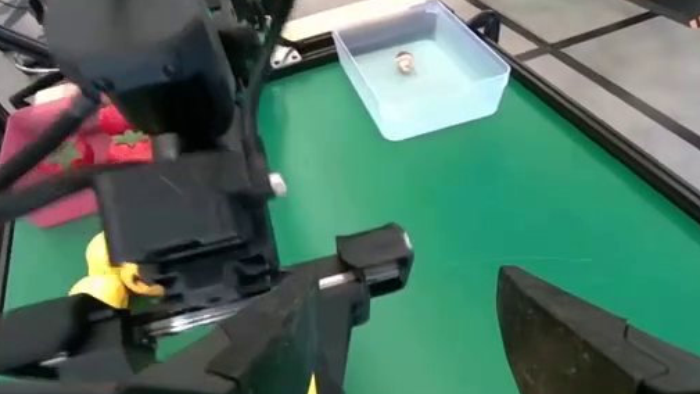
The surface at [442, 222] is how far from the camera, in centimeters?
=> The camera is 53cm from the surface at [442, 222].
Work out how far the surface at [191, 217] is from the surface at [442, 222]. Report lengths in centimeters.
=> Around 39cm, point to point.
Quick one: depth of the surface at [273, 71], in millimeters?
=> Approximately 764mm.
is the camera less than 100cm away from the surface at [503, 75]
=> Yep
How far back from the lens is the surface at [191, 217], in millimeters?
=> About 179mm.
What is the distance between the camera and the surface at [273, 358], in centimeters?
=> It's about 7cm away.
